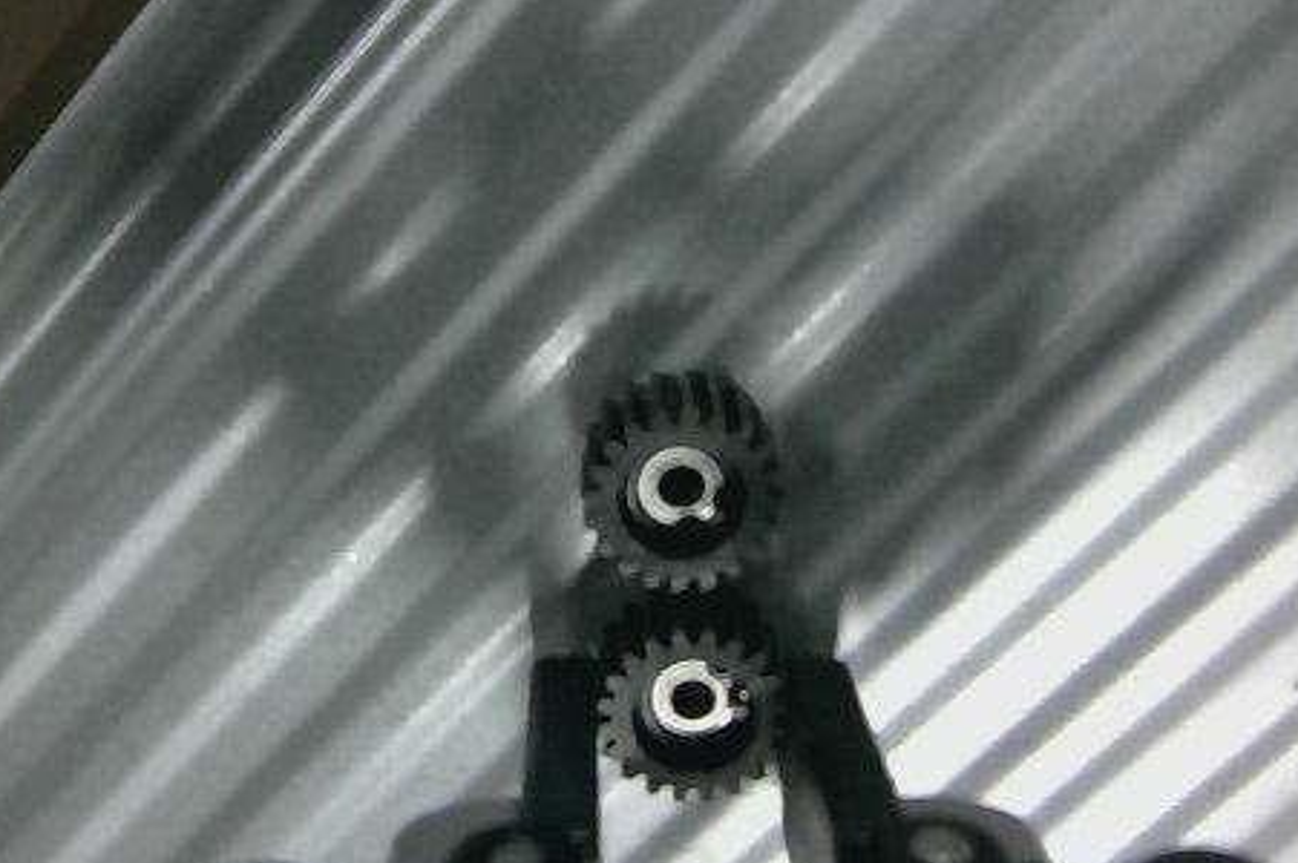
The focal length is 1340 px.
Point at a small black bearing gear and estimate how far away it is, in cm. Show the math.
Location: (677, 481)
Edge pixels: (680, 375), (680, 588)
Size in the image = 588 - 375 = 213 px
Actual size: about 2.2 cm
Distance = focal length * actual size / size in the image = 1340 * 2.2 / 213 = 13.8 cm
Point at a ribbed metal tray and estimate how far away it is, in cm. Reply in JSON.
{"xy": [925, 4], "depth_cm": 13.7}
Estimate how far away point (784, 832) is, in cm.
15.9
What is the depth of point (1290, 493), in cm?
14.5
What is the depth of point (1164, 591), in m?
0.149
